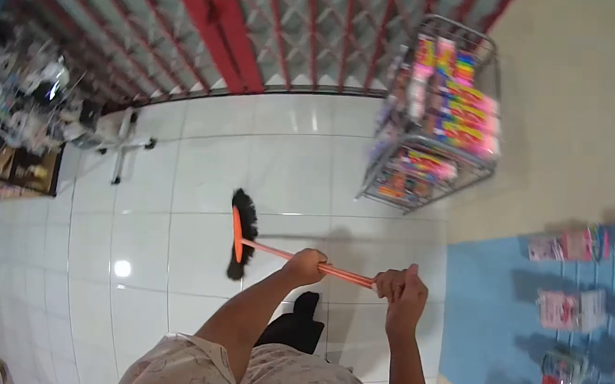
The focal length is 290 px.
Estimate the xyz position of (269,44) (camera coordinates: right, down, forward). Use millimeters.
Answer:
(-165, -647, 1126)

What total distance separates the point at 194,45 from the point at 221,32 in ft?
0.521

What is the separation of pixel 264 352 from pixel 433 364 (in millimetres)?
1104

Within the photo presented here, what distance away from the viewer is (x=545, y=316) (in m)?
0.432

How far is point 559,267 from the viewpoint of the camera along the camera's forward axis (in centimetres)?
51.6

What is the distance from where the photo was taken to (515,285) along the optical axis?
70.0cm

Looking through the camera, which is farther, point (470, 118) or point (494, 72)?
point (494, 72)

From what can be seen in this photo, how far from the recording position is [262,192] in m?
1.369

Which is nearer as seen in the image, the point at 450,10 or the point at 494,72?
the point at 494,72

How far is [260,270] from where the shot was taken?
1.228 meters

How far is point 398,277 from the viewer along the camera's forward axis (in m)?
0.394

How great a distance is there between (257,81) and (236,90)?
129 mm

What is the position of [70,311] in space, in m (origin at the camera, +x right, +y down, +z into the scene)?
(-1.491, 0.659, 1.213)

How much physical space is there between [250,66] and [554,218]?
52.91 inches

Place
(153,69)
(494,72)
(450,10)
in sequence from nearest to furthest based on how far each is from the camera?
(494,72)
(450,10)
(153,69)

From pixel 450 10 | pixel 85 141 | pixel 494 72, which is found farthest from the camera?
pixel 85 141

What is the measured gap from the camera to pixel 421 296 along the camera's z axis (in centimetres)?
36.7

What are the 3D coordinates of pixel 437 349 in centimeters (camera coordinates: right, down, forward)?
(64.9, 75.7, 116.0)

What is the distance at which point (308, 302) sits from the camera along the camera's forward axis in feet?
4.009

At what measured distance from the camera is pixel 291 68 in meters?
1.316

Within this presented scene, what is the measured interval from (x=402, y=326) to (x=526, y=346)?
0.629m

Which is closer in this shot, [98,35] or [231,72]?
[98,35]

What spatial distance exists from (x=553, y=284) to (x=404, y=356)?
55.1cm
